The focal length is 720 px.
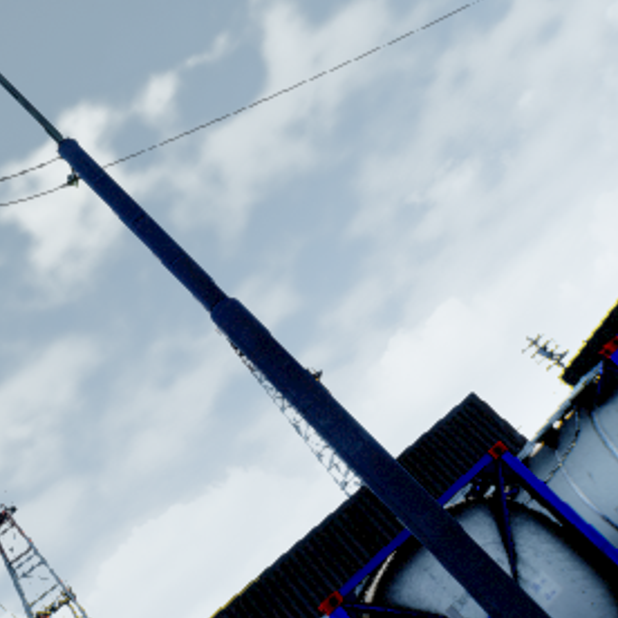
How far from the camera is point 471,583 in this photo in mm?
5252

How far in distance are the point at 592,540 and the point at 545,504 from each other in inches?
22.9

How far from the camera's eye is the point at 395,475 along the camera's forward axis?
5.56 metres

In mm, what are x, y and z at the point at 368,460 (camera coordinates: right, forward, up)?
(395, 5610, -1132)

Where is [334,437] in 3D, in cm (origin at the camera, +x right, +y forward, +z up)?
(15, 572, -99)

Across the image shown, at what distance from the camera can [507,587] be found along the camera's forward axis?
5211 mm

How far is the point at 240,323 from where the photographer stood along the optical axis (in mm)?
6151

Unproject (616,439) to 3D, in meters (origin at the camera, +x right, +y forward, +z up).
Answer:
(4.33, 11.29, -1.87)

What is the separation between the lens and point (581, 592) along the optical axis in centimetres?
846

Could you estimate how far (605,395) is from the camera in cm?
1137

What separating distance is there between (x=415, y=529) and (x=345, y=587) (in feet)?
9.93

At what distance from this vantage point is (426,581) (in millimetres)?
8359

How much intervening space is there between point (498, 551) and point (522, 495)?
616 cm

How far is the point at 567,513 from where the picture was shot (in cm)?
885

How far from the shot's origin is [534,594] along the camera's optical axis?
830 cm
